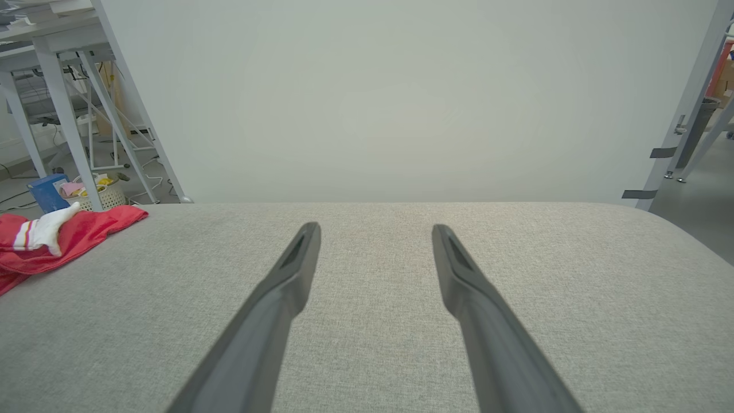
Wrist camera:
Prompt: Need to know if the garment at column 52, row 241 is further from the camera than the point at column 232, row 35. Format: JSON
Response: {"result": false}

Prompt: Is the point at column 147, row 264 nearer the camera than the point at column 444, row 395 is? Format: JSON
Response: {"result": false}

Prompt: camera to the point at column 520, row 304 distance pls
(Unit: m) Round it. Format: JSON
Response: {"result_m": 0.26}

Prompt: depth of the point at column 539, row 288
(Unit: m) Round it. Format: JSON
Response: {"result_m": 0.28}

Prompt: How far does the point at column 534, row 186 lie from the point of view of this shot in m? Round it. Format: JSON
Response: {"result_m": 0.60}

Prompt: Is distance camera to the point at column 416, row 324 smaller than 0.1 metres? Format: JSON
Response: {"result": false}

